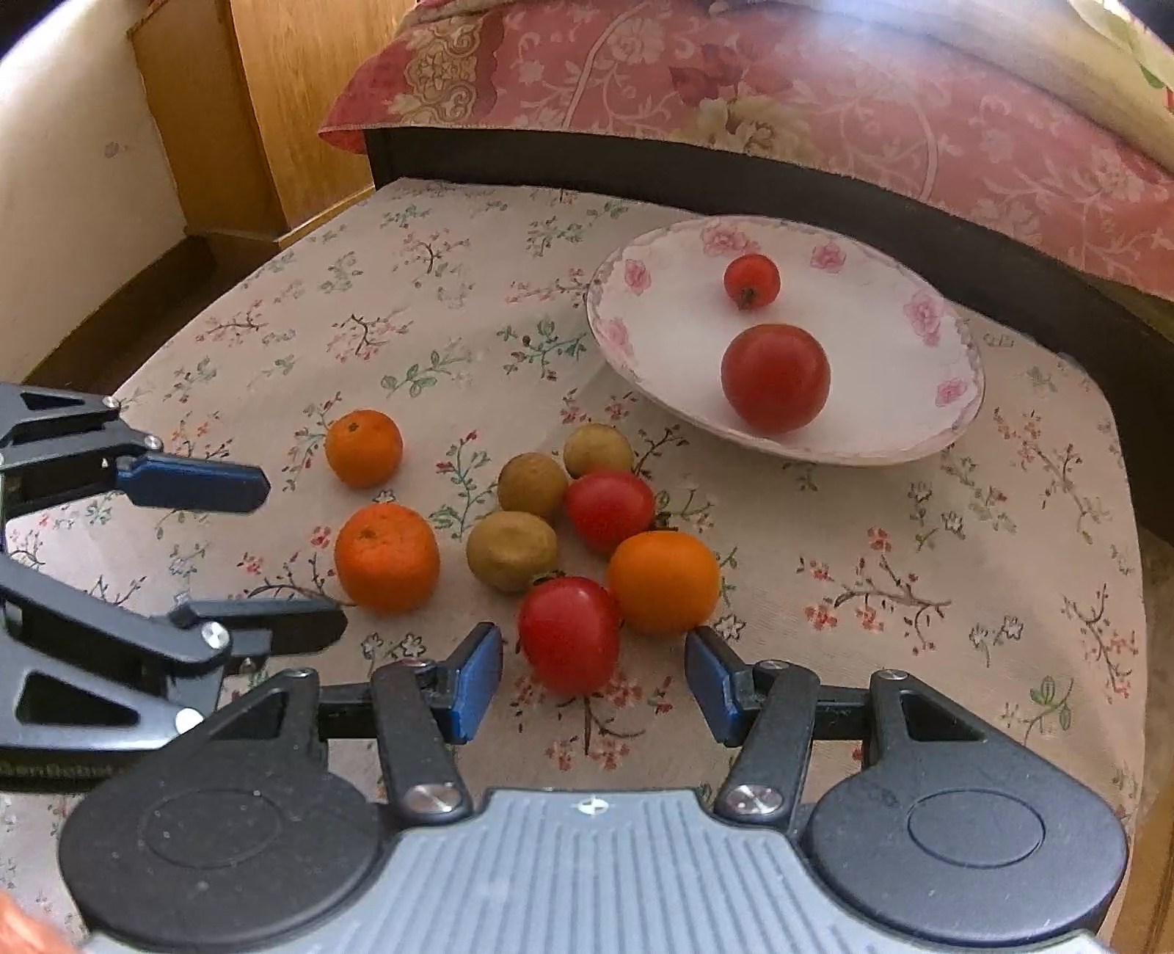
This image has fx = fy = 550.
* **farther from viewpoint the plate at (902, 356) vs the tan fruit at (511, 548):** the plate
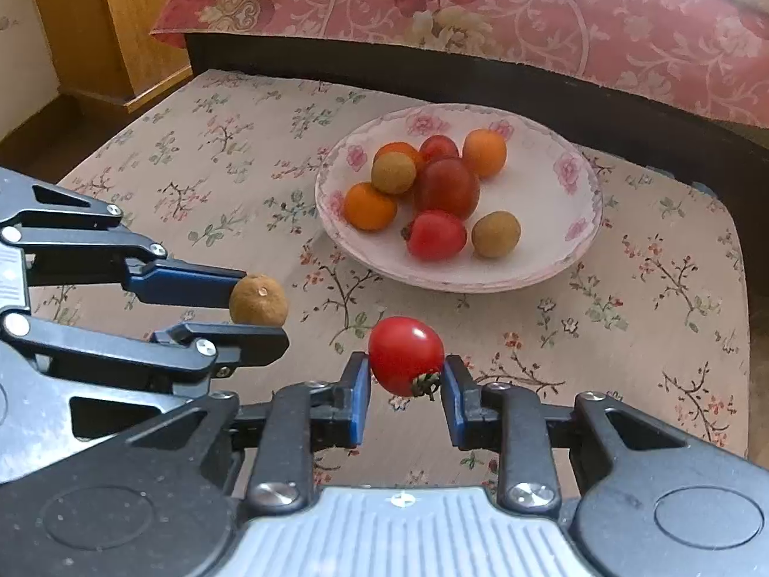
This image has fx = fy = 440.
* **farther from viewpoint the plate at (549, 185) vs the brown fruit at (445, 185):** the plate
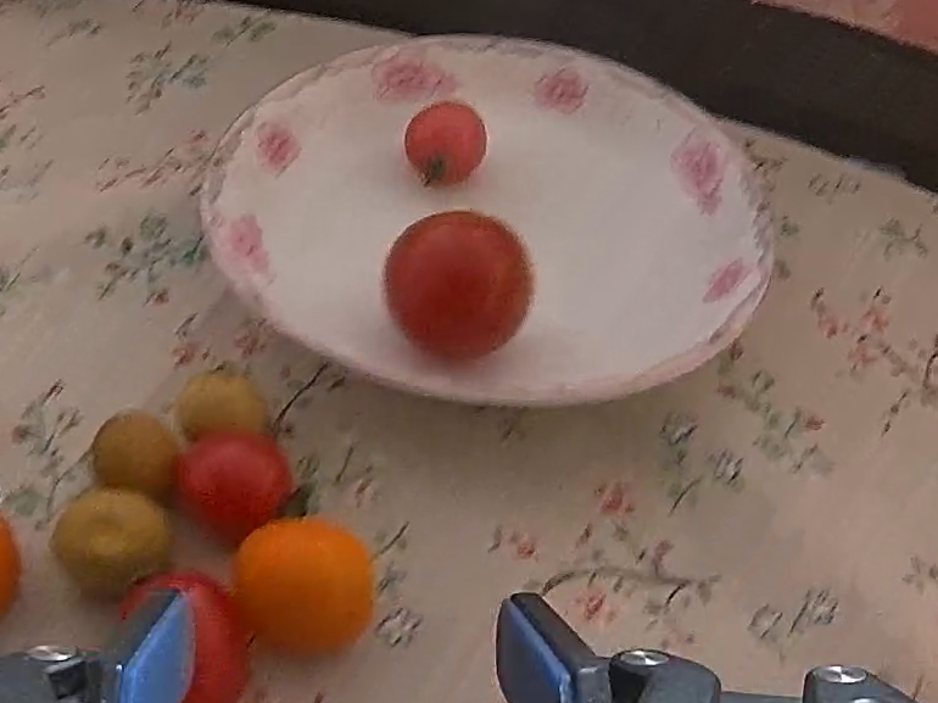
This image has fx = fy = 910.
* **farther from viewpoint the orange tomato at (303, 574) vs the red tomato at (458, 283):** the red tomato
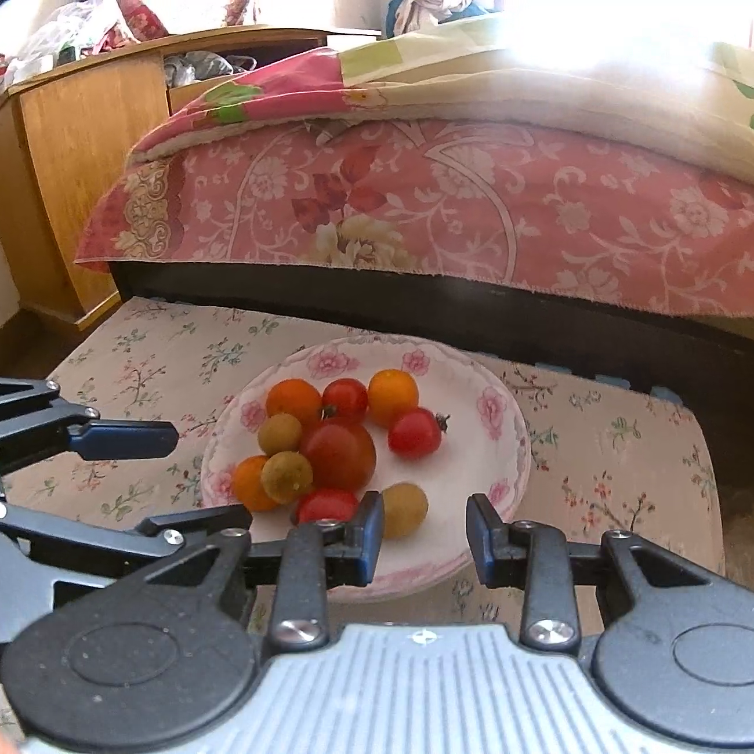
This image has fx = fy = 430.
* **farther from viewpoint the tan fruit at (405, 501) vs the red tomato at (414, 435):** the red tomato
